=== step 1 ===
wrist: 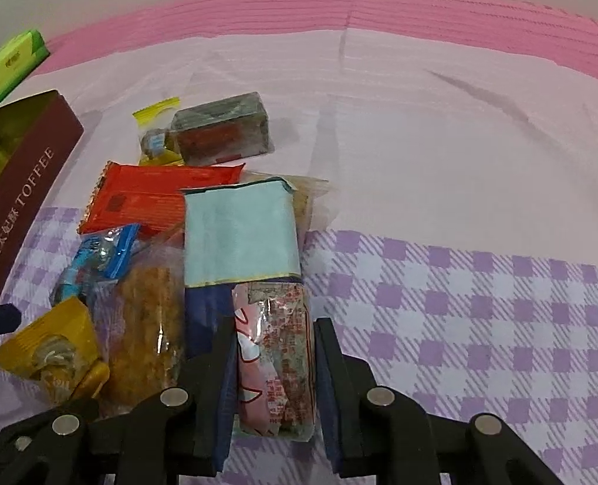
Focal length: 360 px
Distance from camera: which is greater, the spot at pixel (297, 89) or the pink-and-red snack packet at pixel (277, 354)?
The spot at pixel (297, 89)
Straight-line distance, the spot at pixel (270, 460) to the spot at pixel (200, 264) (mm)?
95mm
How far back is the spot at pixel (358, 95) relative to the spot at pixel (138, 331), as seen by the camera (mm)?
105mm
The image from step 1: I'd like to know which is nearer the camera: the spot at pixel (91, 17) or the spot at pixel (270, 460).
The spot at pixel (270, 460)
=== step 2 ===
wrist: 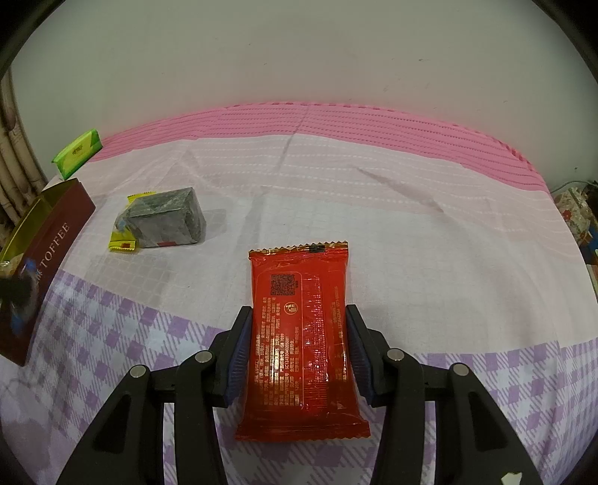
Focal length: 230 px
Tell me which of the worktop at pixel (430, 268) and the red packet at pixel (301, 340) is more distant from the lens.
The worktop
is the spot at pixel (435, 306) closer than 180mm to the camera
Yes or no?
Yes
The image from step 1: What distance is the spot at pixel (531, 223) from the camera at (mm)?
185mm
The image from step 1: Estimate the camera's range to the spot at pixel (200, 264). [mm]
161mm
